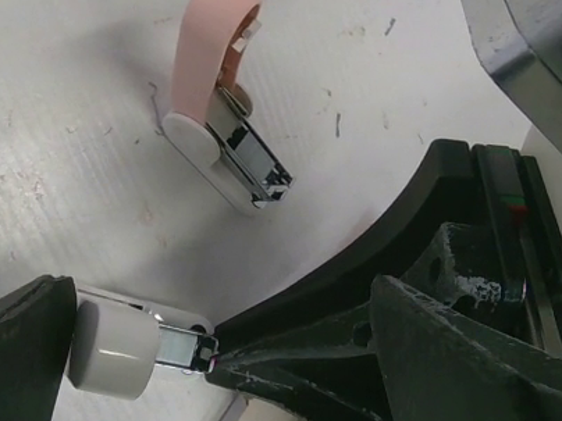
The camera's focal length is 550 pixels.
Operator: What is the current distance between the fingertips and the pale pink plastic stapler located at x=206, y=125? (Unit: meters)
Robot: 0.076 meters.
